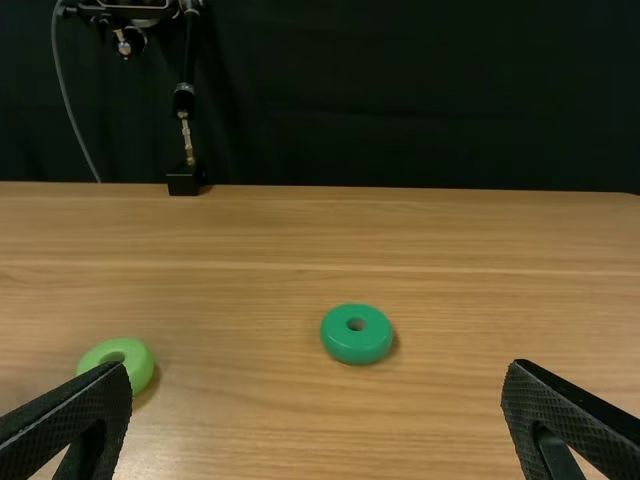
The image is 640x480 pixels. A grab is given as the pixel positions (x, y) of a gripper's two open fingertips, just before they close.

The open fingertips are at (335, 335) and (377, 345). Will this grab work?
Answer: No

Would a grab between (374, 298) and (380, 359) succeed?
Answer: No

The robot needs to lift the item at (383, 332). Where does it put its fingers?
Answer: [[309, 335], [404, 344]]

